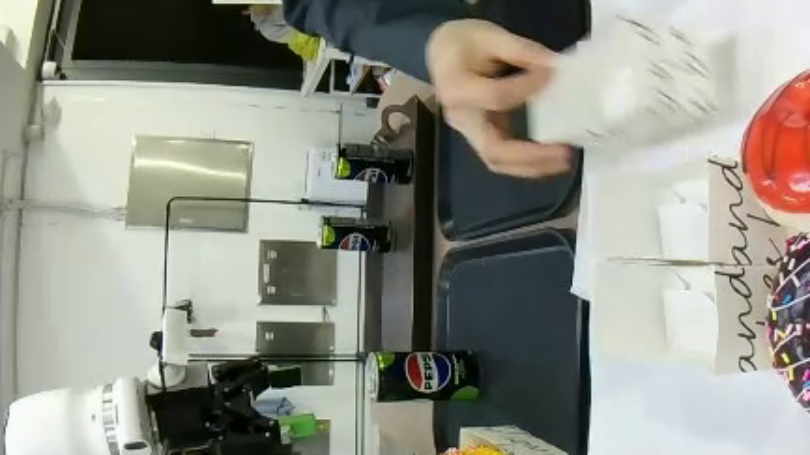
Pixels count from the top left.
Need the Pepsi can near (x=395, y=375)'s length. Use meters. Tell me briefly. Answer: Best guess, 0.118 meters.
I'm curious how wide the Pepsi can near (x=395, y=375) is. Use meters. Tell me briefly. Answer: About 0.046 meters.
